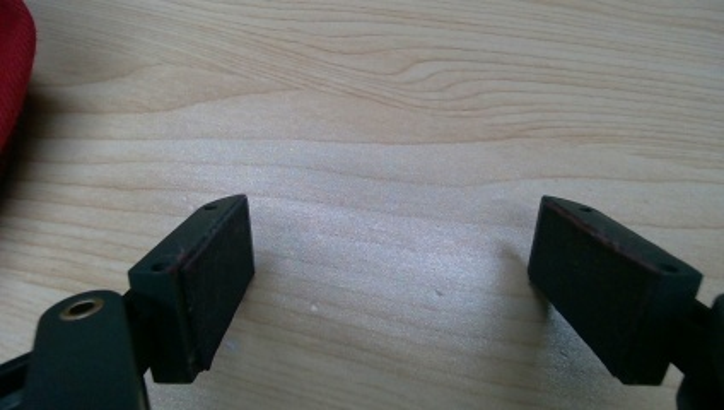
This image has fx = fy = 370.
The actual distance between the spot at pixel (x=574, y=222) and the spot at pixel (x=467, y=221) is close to 39 mm.
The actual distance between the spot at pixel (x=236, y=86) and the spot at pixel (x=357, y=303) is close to 91 mm.
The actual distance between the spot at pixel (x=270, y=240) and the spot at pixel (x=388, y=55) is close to 86 mm.
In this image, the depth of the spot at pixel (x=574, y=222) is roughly 77 mm.
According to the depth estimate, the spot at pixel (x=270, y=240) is 110 mm from the camera.
